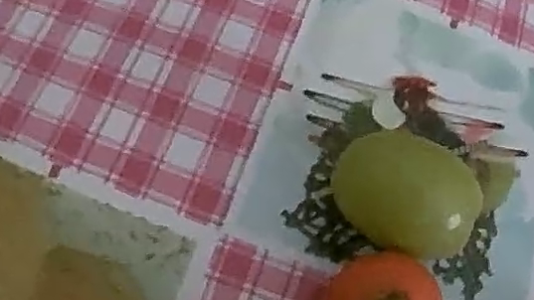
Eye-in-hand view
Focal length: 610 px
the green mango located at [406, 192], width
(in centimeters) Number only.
5.0
